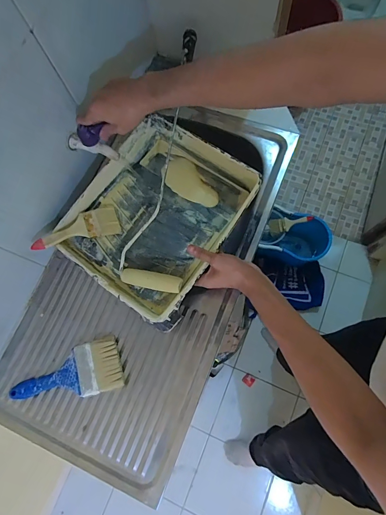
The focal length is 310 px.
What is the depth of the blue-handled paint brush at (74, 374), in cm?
59.0
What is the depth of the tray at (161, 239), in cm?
60.6
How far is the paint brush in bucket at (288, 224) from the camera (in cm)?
130.1
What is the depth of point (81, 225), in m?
0.59
